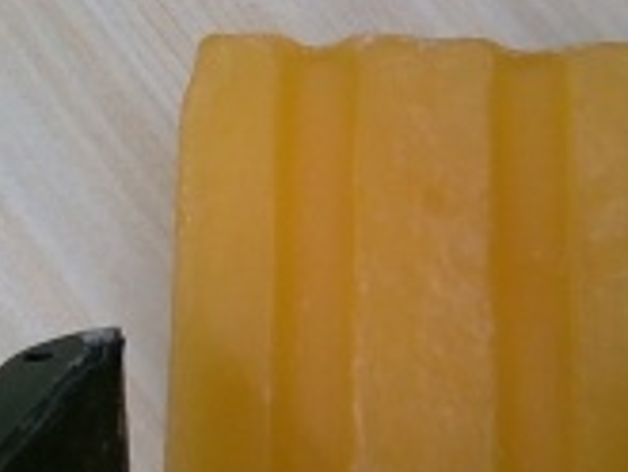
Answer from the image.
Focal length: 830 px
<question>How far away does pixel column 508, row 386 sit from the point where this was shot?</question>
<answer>Depth: 11 cm.</answer>
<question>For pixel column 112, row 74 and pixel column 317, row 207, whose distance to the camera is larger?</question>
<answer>I think pixel column 112, row 74.</answer>
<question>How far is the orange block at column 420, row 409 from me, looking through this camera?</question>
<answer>Roughly 11 cm from the viewpoint.</answer>
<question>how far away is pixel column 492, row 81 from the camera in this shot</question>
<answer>About 12 cm from the camera.</answer>
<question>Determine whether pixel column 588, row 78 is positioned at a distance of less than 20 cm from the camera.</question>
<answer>yes</answer>
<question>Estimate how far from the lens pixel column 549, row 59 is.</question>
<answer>It's 13 cm away.</answer>
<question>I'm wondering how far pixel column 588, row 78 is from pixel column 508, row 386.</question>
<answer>approx 5 cm</answer>
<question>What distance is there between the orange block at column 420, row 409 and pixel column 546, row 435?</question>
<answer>Roughly 2 cm.</answer>
